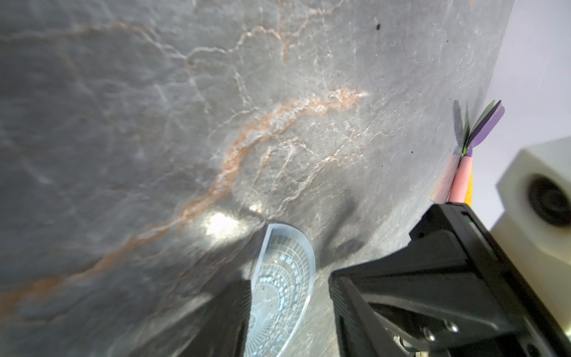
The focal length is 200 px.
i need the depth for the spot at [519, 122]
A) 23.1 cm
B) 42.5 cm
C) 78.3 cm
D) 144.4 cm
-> B
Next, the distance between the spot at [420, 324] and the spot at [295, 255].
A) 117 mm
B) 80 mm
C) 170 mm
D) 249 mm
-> B
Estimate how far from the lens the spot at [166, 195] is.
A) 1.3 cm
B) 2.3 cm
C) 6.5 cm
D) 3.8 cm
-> C
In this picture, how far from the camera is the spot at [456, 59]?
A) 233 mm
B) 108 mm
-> A
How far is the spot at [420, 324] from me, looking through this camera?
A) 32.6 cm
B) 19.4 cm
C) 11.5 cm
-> C
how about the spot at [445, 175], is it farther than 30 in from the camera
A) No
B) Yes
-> A
